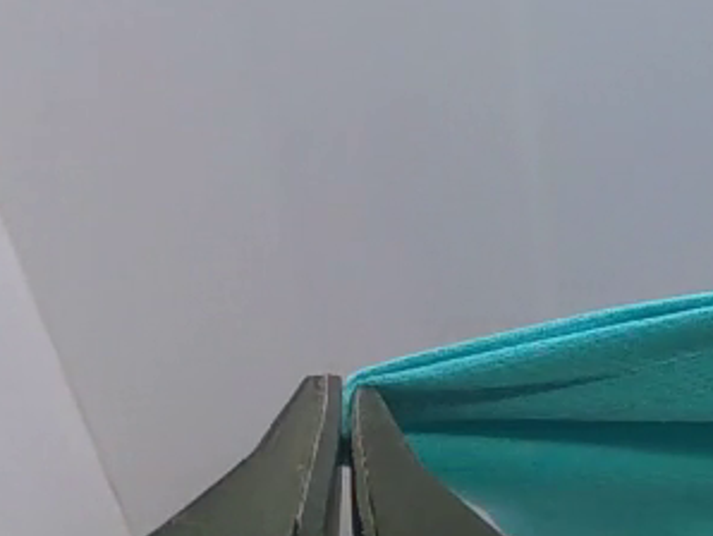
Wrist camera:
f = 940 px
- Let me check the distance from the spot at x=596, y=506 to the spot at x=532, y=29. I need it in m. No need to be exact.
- About 0.49m, straight-line.
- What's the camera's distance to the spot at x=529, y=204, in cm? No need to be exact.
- Approximately 68cm.
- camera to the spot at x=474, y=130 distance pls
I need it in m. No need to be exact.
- About 0.65m.
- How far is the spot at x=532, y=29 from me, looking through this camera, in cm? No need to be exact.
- Somewhere near 62cm.
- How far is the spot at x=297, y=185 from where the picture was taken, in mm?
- 665mm.
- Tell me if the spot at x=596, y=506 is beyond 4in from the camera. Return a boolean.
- true
